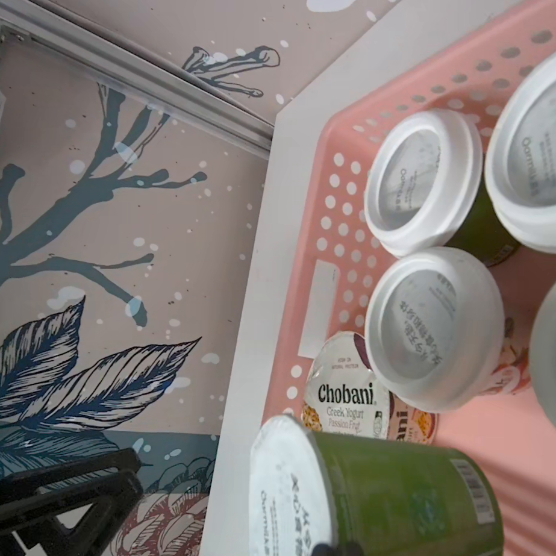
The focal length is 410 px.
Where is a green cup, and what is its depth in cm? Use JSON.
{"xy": [405, 499], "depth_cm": 10.5}
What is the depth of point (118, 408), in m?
0.570
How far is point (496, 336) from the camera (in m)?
0.167
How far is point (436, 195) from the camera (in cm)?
19.1
